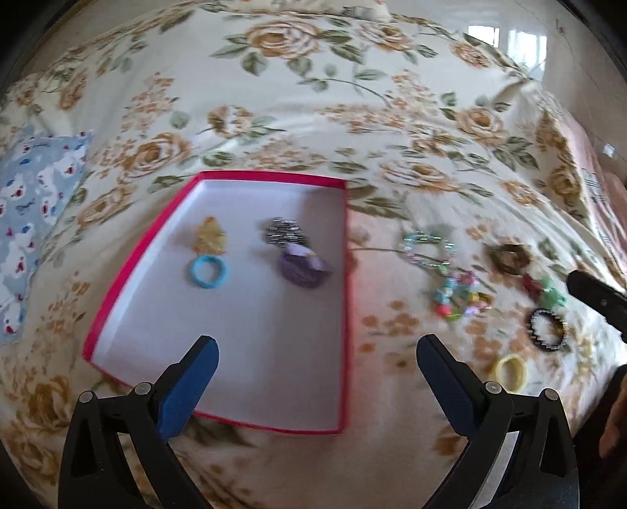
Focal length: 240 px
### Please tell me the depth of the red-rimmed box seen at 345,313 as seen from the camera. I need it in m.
It's about 0.185 m away.

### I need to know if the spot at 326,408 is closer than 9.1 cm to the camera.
No

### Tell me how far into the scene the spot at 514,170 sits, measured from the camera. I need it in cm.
Around 46.1 cm.

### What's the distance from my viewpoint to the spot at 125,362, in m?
Looks like 0.150 m.

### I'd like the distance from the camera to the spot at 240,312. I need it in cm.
That's 19.5 cm.

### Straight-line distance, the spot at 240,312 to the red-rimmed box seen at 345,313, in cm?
8.8 cm or so.

